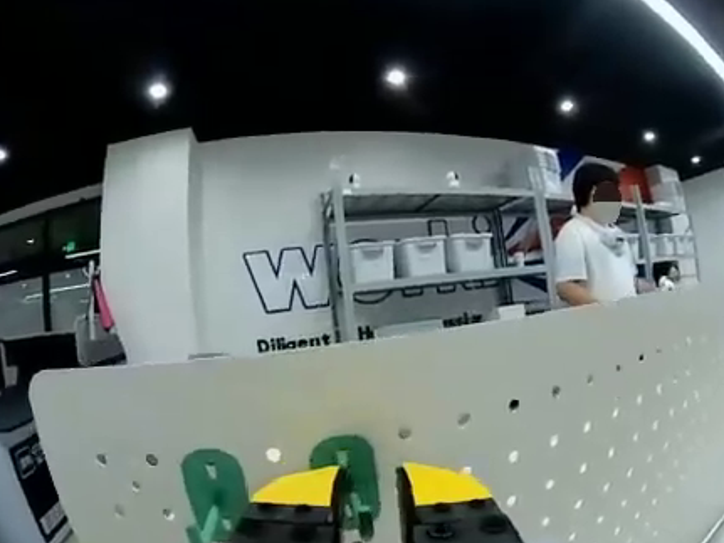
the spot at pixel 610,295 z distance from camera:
1.3 m
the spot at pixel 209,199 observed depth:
2.5 m
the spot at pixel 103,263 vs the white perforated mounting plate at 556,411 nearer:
the white perforated mounting plate at 556,411
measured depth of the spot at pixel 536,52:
2.2 m
